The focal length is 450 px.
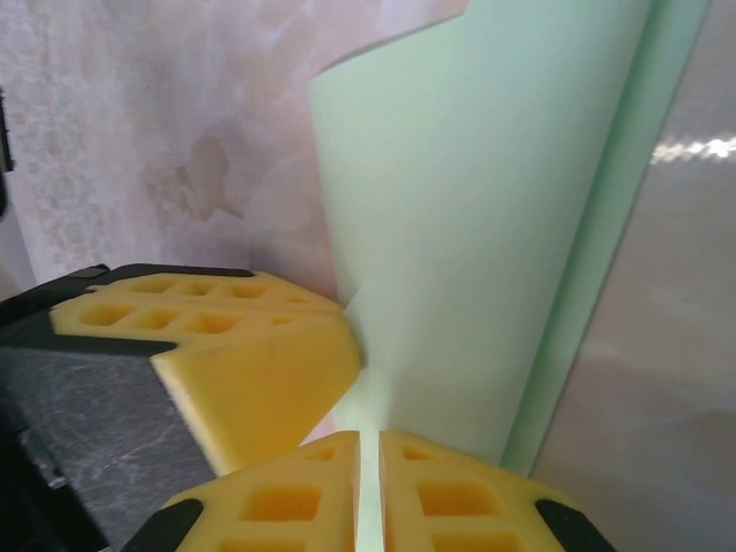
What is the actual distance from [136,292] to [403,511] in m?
0.084

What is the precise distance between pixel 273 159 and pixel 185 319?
4.8 cm

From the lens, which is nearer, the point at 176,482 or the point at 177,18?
the point at 176,482

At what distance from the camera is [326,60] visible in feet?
0.317

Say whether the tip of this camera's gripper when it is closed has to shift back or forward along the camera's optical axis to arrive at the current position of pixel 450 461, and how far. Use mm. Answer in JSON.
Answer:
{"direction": "back", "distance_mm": 18}

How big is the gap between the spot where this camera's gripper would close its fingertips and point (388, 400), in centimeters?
1.2

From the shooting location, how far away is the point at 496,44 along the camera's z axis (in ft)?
0.226

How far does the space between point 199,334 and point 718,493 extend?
0.291 feet

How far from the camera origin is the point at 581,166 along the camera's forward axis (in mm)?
65

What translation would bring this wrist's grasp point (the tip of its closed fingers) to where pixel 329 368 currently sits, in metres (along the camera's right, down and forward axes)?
(-0.009, -0.017, 0.001)

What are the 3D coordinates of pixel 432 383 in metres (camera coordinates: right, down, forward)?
(0.013, 0.021, 0.093)

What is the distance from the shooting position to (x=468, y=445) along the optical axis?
92mm

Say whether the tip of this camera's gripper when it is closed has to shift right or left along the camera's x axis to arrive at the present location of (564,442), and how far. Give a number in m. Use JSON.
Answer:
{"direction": "right", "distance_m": 0.033}

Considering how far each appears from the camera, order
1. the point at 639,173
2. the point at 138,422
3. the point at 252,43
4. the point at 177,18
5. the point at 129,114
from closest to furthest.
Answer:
the point at 639,173 → the point at 138,422 → the point at 252,43 → the point at 177,18 → the point at 129,114

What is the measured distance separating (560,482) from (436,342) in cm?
3.3

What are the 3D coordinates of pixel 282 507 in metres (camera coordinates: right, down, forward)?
(-0.014, 0.036, 0.071)

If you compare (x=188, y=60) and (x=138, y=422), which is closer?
(x=138, y=422)

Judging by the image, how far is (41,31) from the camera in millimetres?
245

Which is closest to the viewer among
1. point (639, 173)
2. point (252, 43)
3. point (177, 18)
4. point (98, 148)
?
point (639, 173)

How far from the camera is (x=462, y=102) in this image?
75 mm

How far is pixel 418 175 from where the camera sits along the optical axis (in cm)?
8.5

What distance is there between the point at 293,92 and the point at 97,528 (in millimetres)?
103

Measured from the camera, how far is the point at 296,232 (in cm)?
12.0

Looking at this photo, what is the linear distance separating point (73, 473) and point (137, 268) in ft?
0.196

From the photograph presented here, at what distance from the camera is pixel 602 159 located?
63 millimetres

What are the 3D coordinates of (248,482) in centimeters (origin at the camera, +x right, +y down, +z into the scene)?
(-1.8, 3.1, 6.9)

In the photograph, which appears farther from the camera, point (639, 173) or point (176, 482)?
point (176, 482)
